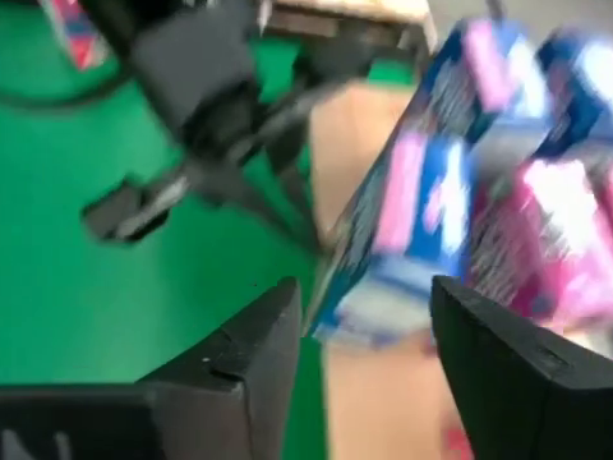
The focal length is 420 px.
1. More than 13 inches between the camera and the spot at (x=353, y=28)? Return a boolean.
True
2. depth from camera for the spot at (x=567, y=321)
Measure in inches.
I'd estimate 6.4 inches.
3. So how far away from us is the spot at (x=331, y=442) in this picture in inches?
Roughly 9.3 inches.
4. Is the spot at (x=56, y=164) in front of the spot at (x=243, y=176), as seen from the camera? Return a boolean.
False
